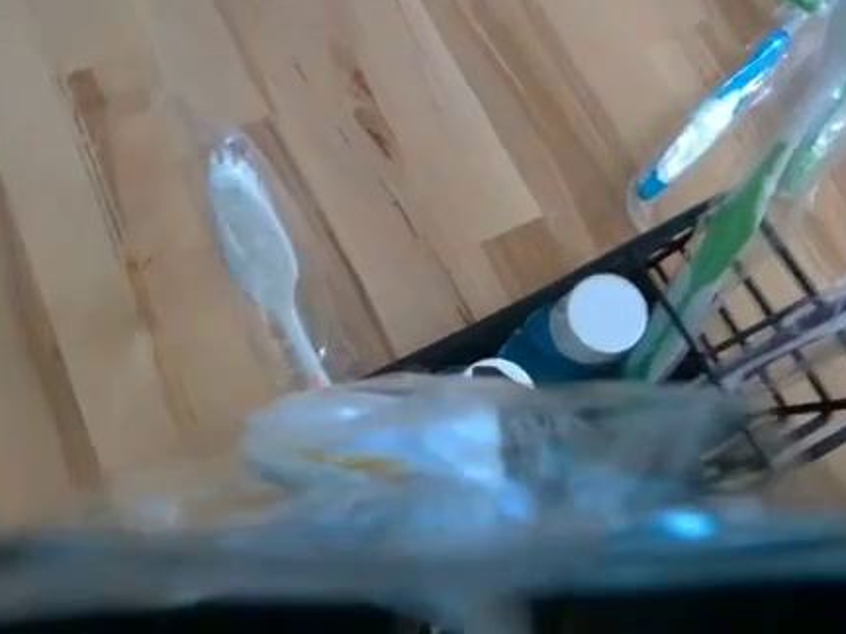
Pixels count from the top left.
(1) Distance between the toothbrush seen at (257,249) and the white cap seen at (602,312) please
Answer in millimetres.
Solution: 165 mm.
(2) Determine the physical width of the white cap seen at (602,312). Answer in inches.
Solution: 1.0 in.
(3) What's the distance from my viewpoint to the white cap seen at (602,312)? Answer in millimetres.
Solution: 172 mm.
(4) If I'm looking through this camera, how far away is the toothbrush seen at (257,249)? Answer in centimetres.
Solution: 28.4 cm.
